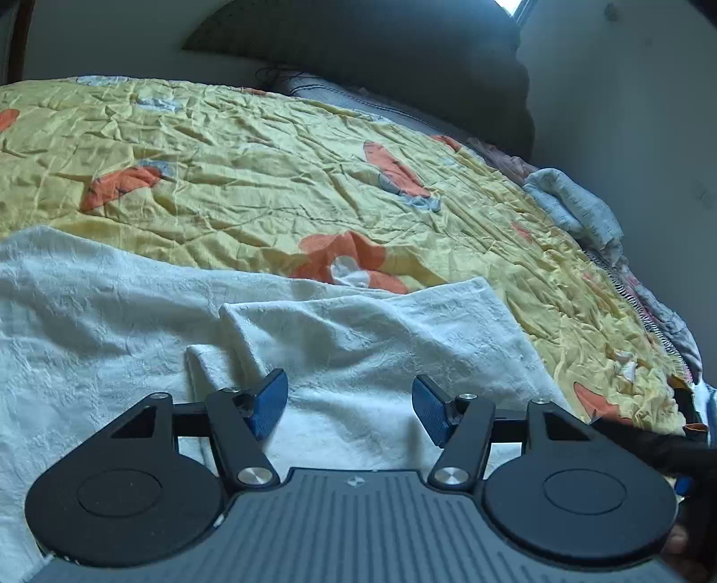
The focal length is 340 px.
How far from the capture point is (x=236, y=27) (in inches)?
32.19

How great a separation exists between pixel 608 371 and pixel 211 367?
1.338ft

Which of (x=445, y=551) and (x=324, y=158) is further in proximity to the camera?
(x=324, y=158)

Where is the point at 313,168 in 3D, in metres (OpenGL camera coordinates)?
(-0.043, 0.138, -0.329)

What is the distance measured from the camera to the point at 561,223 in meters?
0.807

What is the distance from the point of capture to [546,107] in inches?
62.24

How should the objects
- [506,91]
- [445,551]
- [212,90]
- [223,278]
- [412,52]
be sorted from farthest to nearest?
1. [506,91]
2. [412,52]
3. [212,90]
4. [223,278]
5. [445,551]

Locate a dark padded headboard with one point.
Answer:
[381, 54]

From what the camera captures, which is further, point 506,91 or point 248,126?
point 506,91

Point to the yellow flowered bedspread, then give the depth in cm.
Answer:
[268, 171], 29.1 cm

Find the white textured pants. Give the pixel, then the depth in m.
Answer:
(134, 323), 0.124 m

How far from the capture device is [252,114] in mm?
403

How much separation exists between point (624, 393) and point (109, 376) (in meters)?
0.475

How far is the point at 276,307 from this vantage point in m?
0.148

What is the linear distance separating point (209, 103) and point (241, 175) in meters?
0.225

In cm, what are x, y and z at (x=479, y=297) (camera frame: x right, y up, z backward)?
(8.7, 0.3, -22.2)

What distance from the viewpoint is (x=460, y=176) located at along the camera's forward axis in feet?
1.877

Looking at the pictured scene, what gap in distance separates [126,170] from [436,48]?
4.771ft

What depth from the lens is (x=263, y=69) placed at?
96.3cm

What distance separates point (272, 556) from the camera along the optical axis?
0.134ft
